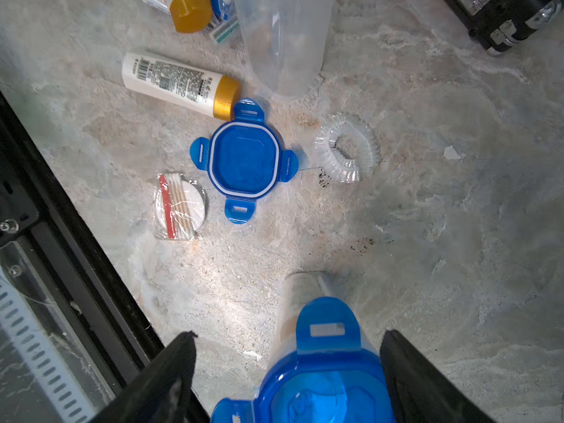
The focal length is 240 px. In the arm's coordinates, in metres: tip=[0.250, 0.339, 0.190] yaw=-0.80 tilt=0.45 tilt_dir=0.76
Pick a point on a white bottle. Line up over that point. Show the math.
White bottle: pixel (191, 87)
Where the gripper would land: (284, 252)
Error right in the image ~ -0.101 m
Error up in the image ~ 0.169 m
Image right, in the arm's axes = (cos(yaw), sin(yaw)) = (cos(-0.80), sin(-0.80)) = (0.697, -0.717)
Image up, in the arm's axes = (-sin(yaw), cos(yaw)) = (0.717, 0.697)
Move = error right * image right + error up * image up = -0.101 * (0.697, -0.717) + 0.169 * (0.717, 0.697) = (0.051, 0.190) m
Target = tip + move = (0.250, 0.339) + (0.051, 0.190) = (0.301, 0.529) m
Distance to move = sqrt(0.051**2 + 0.190**2) = 0.197 m
Lined up before moving (within 0.02 m)? 0.197 >= 0.02, so no
